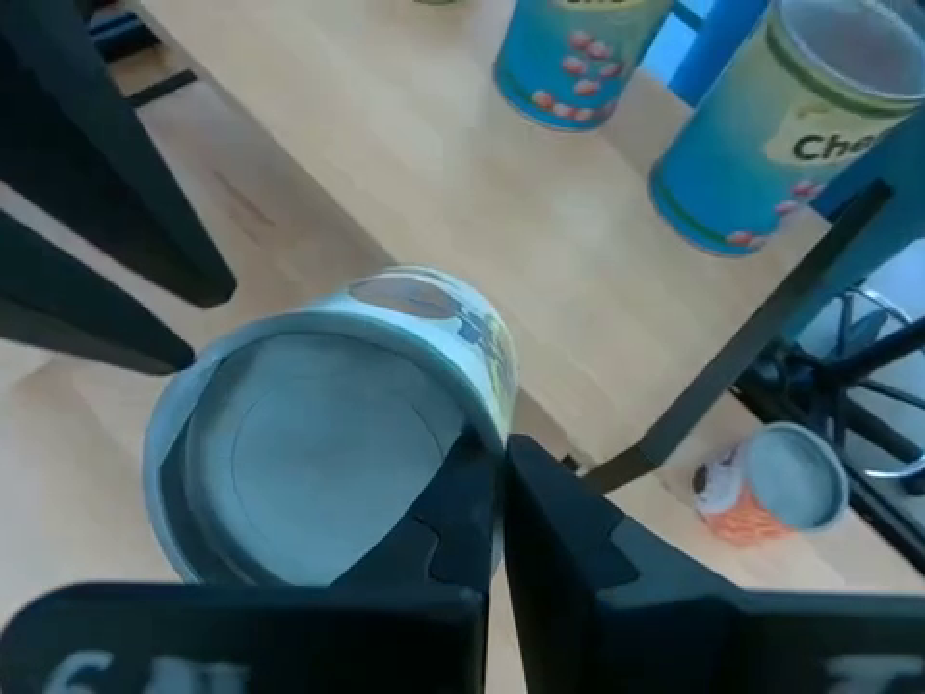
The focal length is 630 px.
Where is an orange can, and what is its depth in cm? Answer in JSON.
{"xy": [771, 484], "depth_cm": 35.6}
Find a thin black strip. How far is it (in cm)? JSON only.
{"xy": [155, 87], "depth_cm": 46.3}
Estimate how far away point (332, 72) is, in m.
0.304
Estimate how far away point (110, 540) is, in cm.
33.0
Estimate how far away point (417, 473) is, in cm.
11.6
